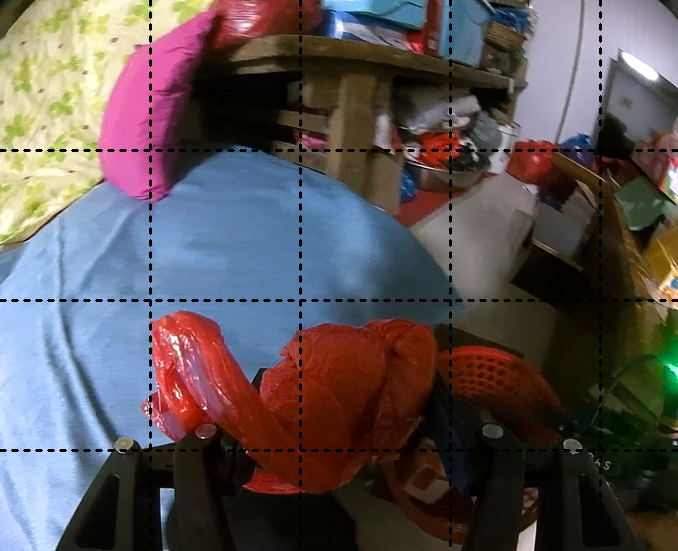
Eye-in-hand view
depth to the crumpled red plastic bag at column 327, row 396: 80 mm
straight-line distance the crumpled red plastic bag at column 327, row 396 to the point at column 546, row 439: 365 mm
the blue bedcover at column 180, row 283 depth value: 298 mm
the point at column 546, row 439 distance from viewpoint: 257 mm
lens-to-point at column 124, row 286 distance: 294 mm
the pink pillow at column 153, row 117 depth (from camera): 370 mm
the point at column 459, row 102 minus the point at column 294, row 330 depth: 724 mm
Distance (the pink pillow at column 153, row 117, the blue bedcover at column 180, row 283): 325 mm
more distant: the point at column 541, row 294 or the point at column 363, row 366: the point at column 541, row 294
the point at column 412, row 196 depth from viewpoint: 1180 mm
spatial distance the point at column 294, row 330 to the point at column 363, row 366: 191 mm
